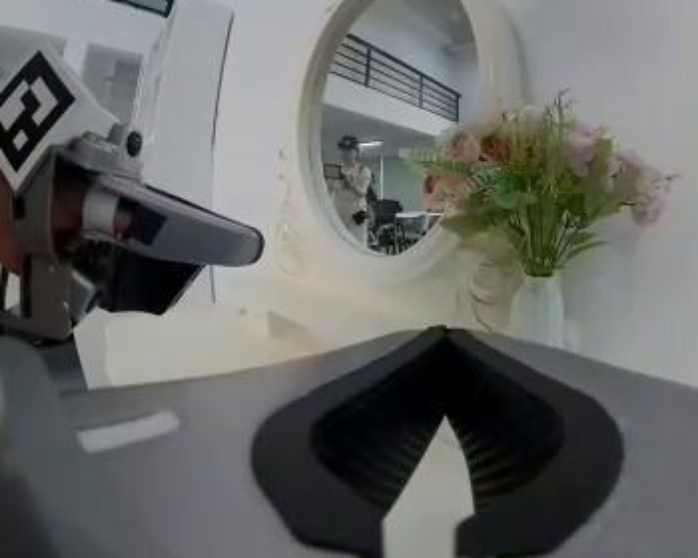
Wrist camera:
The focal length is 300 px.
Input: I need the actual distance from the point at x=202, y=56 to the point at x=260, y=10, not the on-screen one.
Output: about 37.4 cm
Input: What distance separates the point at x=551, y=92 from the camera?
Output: about 27.3 cm
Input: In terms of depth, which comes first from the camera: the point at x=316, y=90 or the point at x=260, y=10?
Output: the point at x=316, y=90
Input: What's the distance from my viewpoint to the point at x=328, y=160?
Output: about 67.8 cm
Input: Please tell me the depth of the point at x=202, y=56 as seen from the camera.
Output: about 108.0 cm
